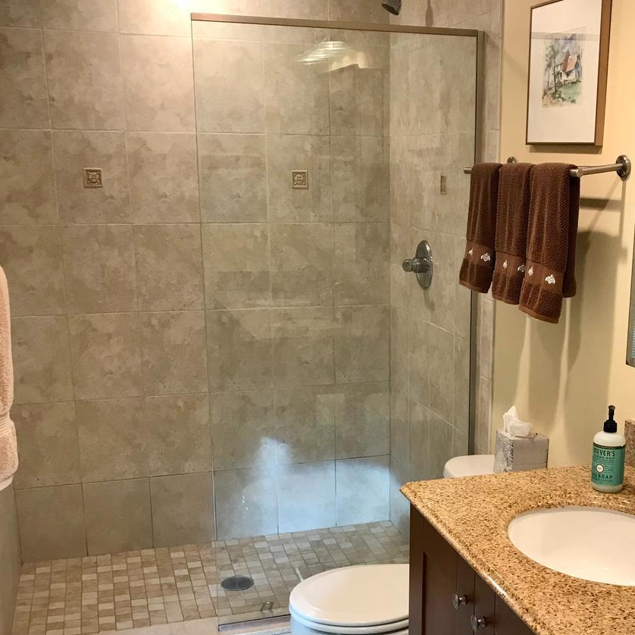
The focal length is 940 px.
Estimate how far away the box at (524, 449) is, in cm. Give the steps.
Edge pixels: (494, 452), (548, 452)
True size ≈ 14.7 cm
Size in pixels = 548 - 494 = 54 px
Distance = focal length * true size / size in pixels = 940 * 14.7 / 54 = 255.9 cm
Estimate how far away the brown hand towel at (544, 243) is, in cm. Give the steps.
Edge pixels: (559, 163), (544, 322)
True size ≈ 38.0 cm
Size in pixels = sqrt((559 - 544)^2 + (322 - 163)^2) = 160 px
Distance = focal length * true size / size in pixels = 940 * 38.0 / 160 = 223.2 cm
